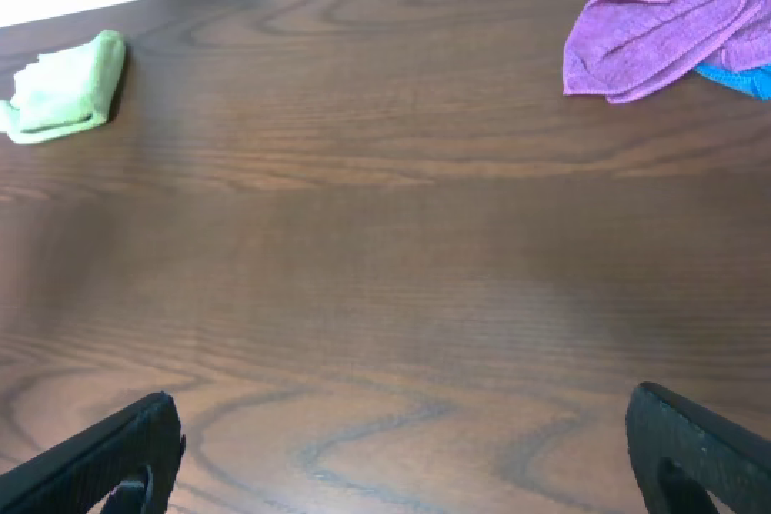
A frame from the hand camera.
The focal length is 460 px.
[INFO] tool-frame planar gripper move to the purple cloth seen at column 640, row 40: Right: 19.1 cm; up: 7.5 cm.
[INFO] the purple cloth seen at column 640, row 40 distance from viewpoint: 35.8 cm.
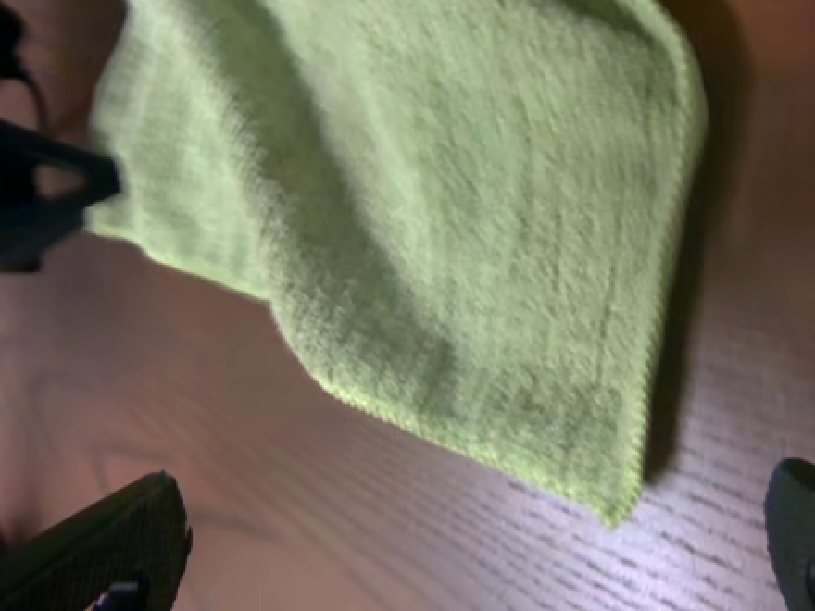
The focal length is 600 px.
[INFO] tool-frame planar gripper move to the green cloth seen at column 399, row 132: Left: 1.8 cm; up: 4.2 cm.
[INFO] the green cloth distance from viewpoint: 16.7 cm.
